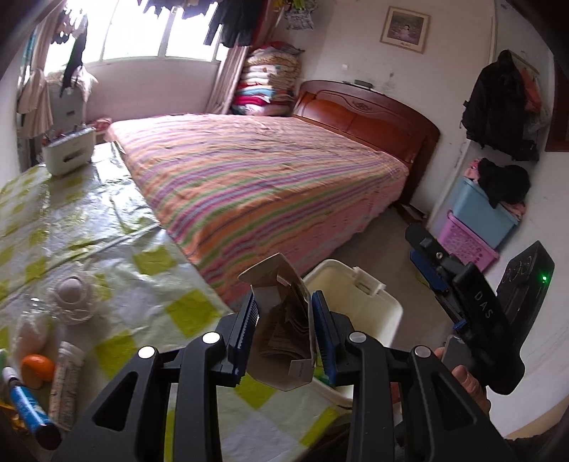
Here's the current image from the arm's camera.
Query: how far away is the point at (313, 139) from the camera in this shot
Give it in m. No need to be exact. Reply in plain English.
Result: The distance between the camera and the point at (313, 139) comes out to 1.4m.
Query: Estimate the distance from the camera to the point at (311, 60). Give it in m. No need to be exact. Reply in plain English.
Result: From where the picture was taken, the point at (311, 60) is about 2.0m away.
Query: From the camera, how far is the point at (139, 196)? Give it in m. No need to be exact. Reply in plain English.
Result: The camera is separated from the point at (139, 196) by 0.4m.
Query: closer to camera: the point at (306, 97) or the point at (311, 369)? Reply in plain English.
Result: Between the point at (306, 97) and the point at (311, 369), the one closer to the camera is the point at (311, 369).
